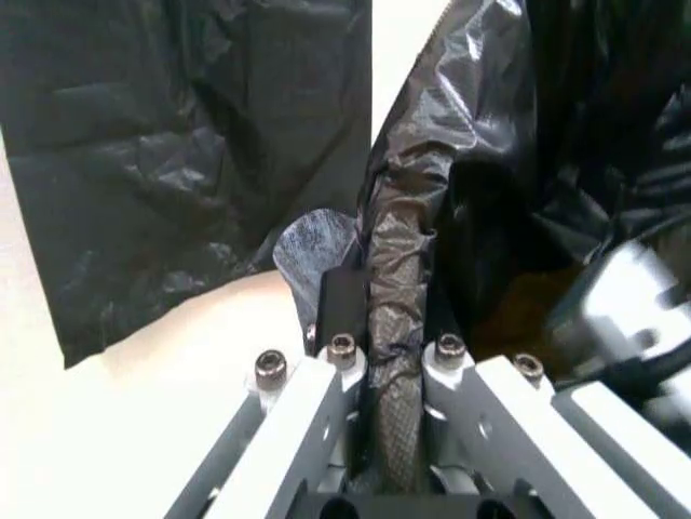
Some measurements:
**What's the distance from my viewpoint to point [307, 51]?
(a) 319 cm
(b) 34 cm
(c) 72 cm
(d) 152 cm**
b

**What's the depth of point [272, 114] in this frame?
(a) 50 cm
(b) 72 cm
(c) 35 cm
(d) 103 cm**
c

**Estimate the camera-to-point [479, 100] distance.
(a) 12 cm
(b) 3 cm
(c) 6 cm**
a

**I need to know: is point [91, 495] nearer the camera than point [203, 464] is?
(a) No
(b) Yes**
a

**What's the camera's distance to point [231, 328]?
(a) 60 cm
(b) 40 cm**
b

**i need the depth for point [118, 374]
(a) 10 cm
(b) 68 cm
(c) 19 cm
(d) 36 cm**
d

